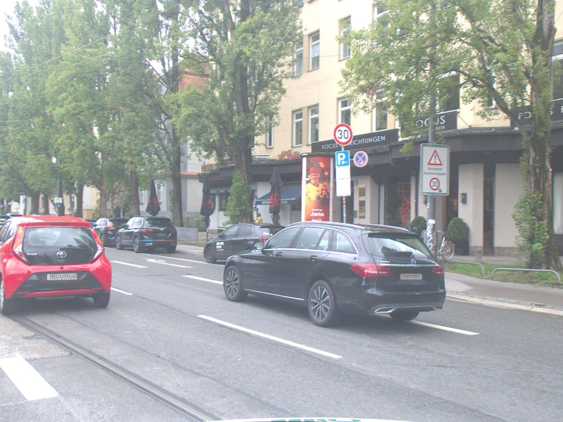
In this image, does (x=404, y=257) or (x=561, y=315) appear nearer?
(x=404, y=257)

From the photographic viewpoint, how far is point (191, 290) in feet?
39.5

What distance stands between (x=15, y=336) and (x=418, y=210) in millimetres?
22123

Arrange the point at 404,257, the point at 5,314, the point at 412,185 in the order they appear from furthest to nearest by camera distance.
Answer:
the point at 412,185 → the point at 5,314 → the point at 404,257

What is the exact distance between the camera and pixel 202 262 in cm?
2105

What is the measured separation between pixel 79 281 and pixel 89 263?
0.95 feet

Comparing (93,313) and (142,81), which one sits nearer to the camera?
(93,313)

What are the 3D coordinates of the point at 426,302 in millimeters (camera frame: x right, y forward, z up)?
(1866, 7303, -1119)

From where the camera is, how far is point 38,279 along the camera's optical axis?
822cm

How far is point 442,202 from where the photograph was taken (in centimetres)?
2509

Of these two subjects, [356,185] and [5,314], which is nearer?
[5,314]

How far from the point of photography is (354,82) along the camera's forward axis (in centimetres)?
1606

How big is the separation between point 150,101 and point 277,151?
855 centimetres

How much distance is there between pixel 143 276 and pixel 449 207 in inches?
738

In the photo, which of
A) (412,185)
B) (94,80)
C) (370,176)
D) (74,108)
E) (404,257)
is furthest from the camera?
(94,80)

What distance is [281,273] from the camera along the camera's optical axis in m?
9.10

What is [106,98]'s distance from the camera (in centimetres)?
4304

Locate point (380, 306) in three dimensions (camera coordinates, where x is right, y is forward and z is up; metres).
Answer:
(1.24, 7.11, -1.15)

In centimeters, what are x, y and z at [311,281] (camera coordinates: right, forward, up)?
(46, 853, -100)

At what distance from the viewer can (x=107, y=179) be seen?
42.4m

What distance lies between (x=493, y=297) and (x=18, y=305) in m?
8.98

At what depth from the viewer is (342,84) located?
1620cm

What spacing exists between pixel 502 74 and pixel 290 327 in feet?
36.5
